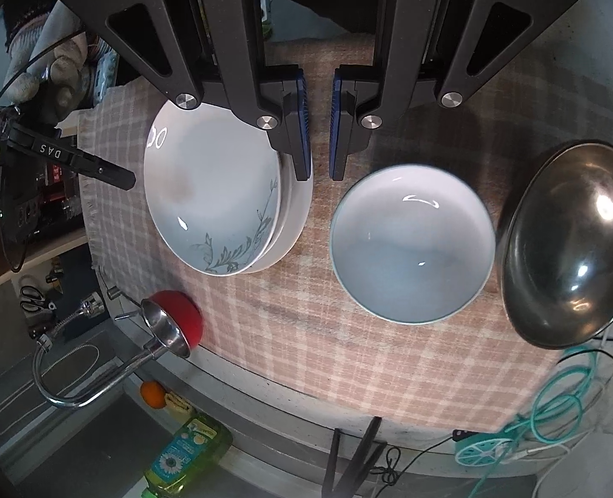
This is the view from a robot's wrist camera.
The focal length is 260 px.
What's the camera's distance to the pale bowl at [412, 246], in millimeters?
187 mm
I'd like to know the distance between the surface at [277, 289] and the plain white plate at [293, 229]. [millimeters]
91 mm
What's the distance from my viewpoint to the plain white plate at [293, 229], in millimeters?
216 mm
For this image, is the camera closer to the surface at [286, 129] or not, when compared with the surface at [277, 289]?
yep
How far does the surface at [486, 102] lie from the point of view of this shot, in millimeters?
142 mm
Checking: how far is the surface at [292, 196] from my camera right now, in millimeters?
198 mm
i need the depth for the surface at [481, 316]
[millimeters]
197 mm
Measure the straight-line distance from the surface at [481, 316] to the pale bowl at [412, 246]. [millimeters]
104 mm
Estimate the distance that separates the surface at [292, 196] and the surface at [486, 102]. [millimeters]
175 mm
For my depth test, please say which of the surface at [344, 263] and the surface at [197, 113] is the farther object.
the surface at [197, 113]
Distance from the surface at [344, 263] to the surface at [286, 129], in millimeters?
118 mm
